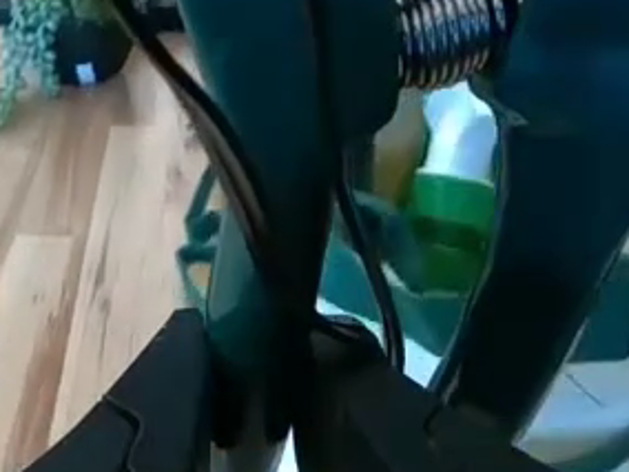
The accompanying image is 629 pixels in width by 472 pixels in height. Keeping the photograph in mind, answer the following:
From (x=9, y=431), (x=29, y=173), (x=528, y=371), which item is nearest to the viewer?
(x=528, y=371)

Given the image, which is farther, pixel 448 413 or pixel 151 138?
pixel 151 138

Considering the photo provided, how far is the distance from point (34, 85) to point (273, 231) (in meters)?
0.541

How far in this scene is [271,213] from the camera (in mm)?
81

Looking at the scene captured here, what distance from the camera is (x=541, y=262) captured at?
0.095 m

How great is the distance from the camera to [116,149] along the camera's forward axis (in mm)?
507

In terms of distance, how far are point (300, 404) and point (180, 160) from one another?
42.7 cm

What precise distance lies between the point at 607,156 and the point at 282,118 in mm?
38

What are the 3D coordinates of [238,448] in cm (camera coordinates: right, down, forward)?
(-1.0, 2.8, 9.4)

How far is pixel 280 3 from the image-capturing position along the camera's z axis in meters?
0.072

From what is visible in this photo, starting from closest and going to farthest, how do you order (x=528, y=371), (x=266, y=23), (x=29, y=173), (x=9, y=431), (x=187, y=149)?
1. (x=266, y=23)
2. (x=528, y=371)
3. (x=9, y=431)
4. (x=29, y=173)
5. (x=187, y=149)

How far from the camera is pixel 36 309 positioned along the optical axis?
359mm

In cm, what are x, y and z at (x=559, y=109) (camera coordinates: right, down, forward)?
(2.6, -1.4, 8.5)

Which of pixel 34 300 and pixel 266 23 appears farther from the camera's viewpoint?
pixel 34 300

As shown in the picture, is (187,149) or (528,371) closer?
(528,371)

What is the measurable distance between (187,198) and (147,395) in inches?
15.70

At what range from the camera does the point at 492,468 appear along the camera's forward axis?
0.065m

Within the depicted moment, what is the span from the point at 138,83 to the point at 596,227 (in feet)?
1.830

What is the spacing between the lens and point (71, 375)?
326mm

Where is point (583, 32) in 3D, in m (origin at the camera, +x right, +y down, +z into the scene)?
(0.027, -0.021, 0.081)

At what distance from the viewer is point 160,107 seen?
57.0 cm

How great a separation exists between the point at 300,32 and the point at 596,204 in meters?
0.042

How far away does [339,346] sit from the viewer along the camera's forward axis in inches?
3.66
